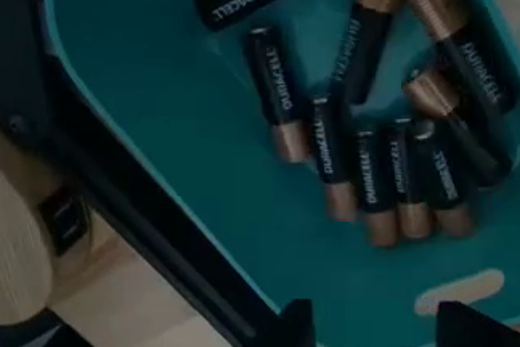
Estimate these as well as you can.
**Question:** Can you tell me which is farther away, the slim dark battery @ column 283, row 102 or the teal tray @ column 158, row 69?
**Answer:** The more distant is the slim dark battery.

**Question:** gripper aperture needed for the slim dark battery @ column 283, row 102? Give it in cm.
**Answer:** About 1.4 cm.

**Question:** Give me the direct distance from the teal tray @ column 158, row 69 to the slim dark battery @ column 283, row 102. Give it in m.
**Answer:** Just about 0.044 m.

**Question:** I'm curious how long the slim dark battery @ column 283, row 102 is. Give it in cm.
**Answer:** 4.8 cm, roughly.

